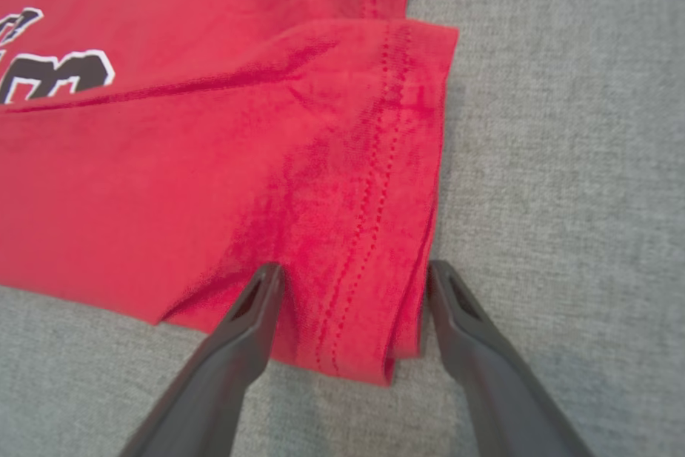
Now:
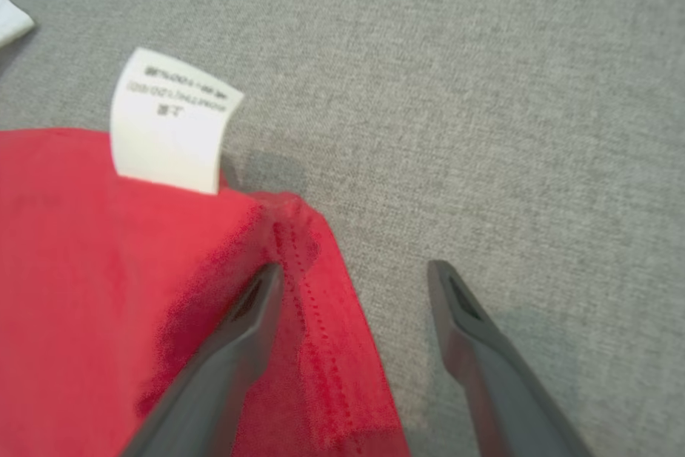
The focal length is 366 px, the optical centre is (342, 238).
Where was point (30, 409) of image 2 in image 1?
[44, 202]
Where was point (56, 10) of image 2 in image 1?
out of view
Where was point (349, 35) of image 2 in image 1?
out of view
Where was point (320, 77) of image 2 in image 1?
out of view
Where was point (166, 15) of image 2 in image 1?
out of view
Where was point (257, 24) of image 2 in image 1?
out of view
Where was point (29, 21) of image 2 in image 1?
out of view
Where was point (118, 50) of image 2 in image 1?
out of view
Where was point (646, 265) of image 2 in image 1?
out of view
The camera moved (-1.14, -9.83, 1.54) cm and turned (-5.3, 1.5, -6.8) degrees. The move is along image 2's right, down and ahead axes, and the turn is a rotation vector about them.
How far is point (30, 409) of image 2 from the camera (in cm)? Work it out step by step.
Same point in image 1: (44, 202)
Lens distortion: too large to triangulate
Depth: about 11.8 cm
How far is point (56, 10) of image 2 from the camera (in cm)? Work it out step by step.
Same point in image 1: out of view, so can't triangulate
Depth: about 17.0 cm
